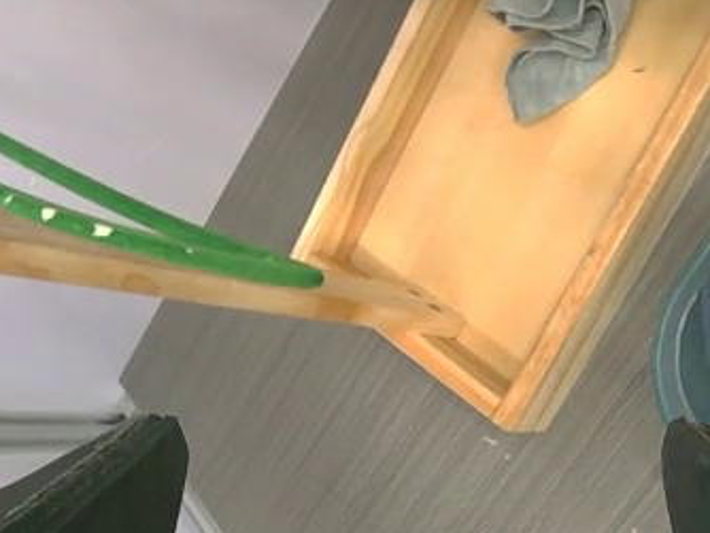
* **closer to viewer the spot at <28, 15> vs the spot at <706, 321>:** The spot at <706, 321>.
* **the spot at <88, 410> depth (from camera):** 86.8 cm.
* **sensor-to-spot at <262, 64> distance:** 75.3 cm.
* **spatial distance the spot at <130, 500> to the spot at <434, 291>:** 51.0 cm.
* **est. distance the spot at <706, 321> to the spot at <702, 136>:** 13.3 cm.
